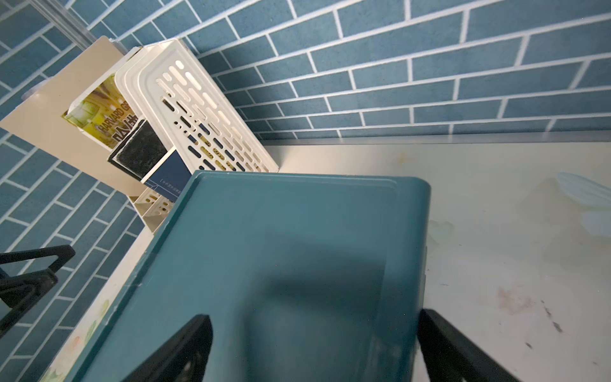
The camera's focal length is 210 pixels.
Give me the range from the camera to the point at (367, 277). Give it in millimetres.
100
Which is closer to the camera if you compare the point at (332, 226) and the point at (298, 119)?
point at (332, 226)
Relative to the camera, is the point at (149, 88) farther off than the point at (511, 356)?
Yes.
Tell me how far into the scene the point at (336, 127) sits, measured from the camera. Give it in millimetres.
483
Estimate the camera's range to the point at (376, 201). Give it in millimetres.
116
